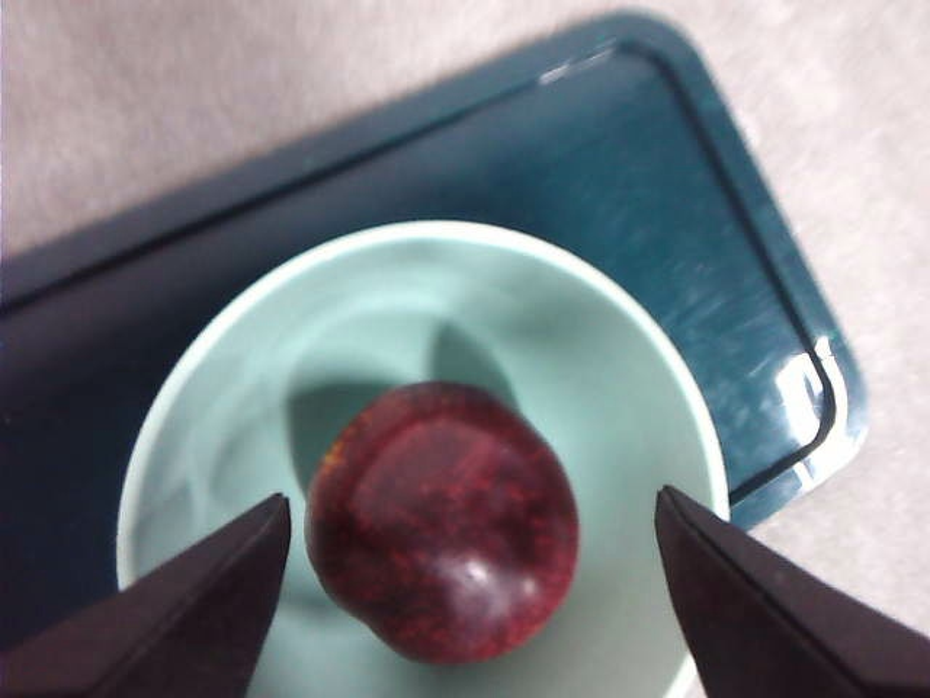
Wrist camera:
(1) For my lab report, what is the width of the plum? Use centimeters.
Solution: Around 6.0 centimeters, I'd say.
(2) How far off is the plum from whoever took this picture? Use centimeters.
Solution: Its depth is about 12.9 centimeters.
